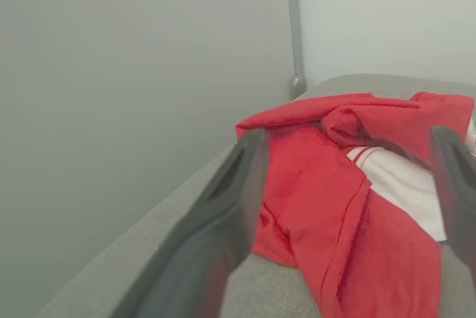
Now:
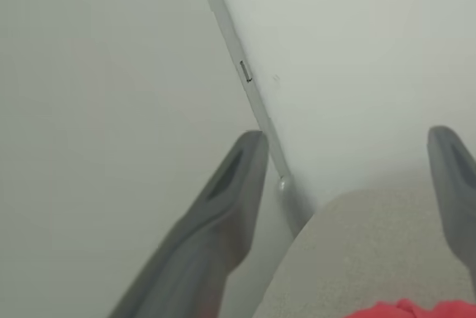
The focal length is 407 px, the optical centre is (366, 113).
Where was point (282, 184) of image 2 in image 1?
[295, 80]
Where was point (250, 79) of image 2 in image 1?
out of view
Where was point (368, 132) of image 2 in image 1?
[376, 44]
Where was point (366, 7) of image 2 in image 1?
out of view
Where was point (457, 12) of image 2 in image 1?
out of view
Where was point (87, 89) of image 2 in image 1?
out of view
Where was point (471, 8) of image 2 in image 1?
out of view
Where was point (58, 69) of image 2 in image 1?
out of view
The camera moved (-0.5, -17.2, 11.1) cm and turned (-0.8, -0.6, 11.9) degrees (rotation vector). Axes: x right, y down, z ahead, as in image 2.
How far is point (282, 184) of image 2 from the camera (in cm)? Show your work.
In image 1: (295, 80)
Lens distortion: small
Without the rotation = (295, 80) rotated by (0.8, 0.6, -11.9) degrees = (293, 89)
Parallax in y = 89 - 184 = -95 px
Pixels from centre = 89 - 113 = -24 px
Depth = (focal length × move down - pixels from centre × move ahead) / parallax = (407 × (-17.2) - (-24) × 11.1) / (-95) = (-7000.4 - (-266.4)) / (-95) = -6734 / (-95) = 70.9 cm
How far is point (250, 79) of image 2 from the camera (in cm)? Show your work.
In image 1: out of view, so can't triangulate
Depth ≈ 63.3 cm
